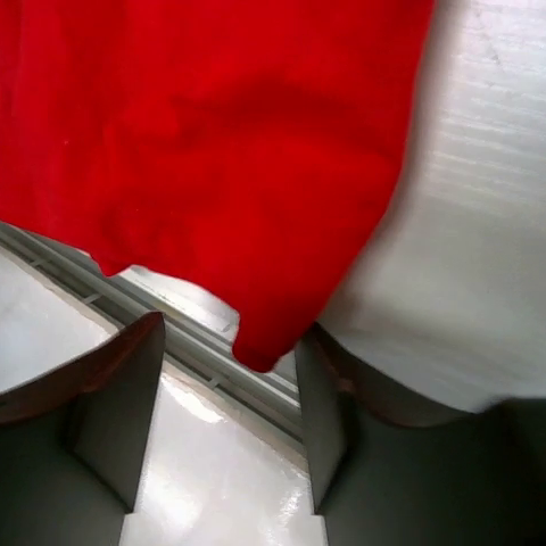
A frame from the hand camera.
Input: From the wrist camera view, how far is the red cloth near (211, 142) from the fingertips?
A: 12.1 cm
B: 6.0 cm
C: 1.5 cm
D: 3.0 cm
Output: B
